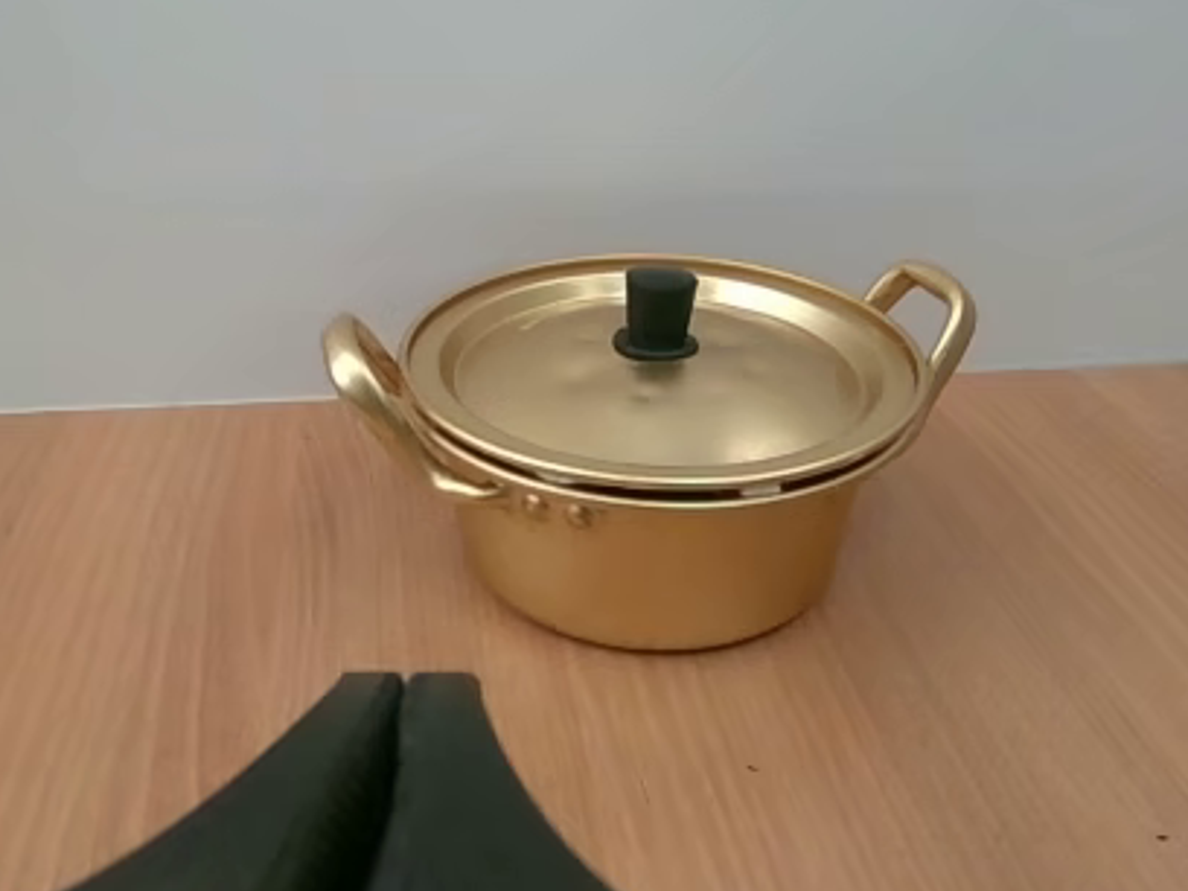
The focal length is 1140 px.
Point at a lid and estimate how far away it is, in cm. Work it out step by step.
Pixel: (621, 368)
Edge pixels: (409, 372), (924, 372)
Apparent span = 924 - 409 = 515 px
Physical span ≈ 16.6 cm
Distance = focal length * physical span / apparent span = 1140 * 16.6 / 515 = 36.7 cm
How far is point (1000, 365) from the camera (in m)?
0.533
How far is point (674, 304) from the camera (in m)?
0.371
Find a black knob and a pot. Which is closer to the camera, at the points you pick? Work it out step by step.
Black knob: at (662, 292), depth ≈ 37.1 cm
Pot: at (647, 432), depth ≈ 33.5 cm
Depths: 33.5 < 37.1
Answer: pot
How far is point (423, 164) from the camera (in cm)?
45.9
